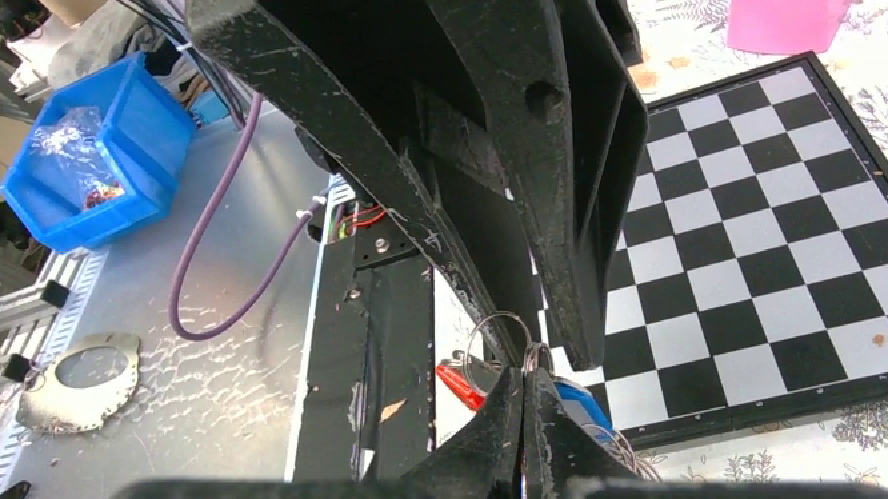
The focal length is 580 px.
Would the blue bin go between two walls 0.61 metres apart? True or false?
True

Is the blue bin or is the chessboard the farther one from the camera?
The blue bin sits farther back.

